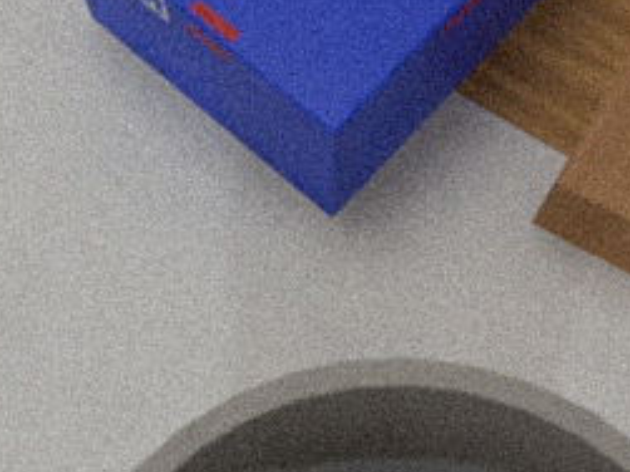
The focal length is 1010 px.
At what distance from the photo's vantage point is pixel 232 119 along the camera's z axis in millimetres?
225

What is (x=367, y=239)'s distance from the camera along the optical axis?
227mm

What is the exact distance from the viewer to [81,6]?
247 millimetres

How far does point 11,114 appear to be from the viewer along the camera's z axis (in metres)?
0.238

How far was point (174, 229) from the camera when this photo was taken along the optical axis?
22.8 centimetres

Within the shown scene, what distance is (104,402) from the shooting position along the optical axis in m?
0.215

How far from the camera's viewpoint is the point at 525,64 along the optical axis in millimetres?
242

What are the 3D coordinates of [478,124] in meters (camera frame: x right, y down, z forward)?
(0.037, -0.025, 0.236)

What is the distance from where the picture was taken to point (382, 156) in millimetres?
226

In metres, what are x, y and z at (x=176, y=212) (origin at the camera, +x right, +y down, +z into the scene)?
(-0.031, -0.005, 0.229)

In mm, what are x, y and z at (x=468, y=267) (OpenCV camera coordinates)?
(33, 7, 224)

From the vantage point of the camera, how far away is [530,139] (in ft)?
0.768
